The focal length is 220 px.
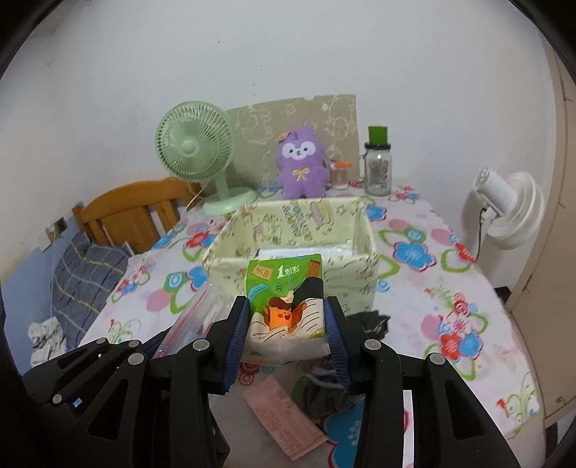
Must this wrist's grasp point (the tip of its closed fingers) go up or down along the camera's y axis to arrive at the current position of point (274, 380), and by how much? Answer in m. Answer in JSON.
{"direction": "down", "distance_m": 0.105}

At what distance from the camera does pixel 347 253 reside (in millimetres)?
352

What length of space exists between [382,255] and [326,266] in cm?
18.5

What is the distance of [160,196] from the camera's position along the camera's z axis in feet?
2.483

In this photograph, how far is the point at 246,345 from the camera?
10.4 centimetres

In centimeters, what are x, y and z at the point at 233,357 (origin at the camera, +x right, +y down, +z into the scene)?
(-2.1, 4.4, 7.8)

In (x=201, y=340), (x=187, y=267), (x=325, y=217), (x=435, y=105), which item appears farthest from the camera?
(x=435, y=105)

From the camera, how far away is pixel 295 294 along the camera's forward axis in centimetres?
12.8

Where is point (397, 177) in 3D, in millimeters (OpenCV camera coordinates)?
(370, -229, 642)

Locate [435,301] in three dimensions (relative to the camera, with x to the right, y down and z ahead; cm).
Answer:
(20.6, 7.5, 25.0)

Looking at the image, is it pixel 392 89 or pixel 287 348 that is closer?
pixel 287 348

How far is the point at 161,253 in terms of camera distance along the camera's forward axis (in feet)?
1.524

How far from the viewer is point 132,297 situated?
34.8 centimetres

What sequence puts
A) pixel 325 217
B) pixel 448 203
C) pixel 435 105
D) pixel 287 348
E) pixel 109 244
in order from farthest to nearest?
pixel 109 244 > pixel 448 203 > pixel 435 105 > pixel 325 217 > pixel 287 348

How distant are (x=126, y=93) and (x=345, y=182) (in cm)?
90.7

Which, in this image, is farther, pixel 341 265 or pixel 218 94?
pixel 218 94

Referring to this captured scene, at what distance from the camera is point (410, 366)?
0.066 m

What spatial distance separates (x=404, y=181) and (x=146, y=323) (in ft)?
2.562

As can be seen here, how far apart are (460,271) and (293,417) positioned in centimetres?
32.6

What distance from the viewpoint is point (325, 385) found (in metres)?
0.163

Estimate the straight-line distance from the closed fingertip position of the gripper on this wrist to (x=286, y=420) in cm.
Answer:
12.9

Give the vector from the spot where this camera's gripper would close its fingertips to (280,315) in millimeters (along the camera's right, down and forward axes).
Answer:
(-4, 1, -11)

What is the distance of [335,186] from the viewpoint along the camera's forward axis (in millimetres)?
621

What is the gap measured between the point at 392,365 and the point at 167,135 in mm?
587

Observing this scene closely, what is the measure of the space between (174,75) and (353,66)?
584mm

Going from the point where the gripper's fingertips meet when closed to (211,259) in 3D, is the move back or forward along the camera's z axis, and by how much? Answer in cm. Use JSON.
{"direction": "forward", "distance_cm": 11.2}

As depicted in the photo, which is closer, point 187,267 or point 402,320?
point 402,320
